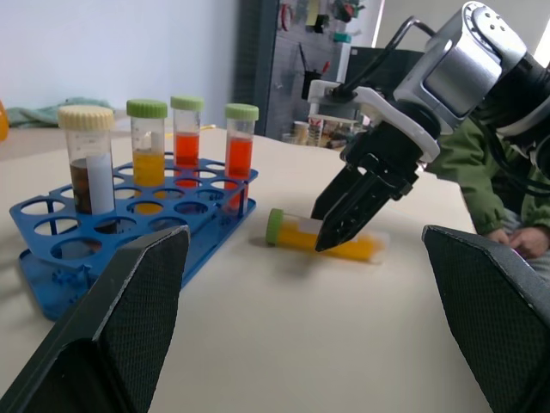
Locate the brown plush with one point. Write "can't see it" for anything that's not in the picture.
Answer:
can't see it
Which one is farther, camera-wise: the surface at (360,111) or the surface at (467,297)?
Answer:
The surface at (360,111) is deeper.
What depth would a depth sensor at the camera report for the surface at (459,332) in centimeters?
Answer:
Roughly 8.2 centimetres from the viewpoint.
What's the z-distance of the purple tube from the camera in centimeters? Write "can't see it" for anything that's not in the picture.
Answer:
can't see it
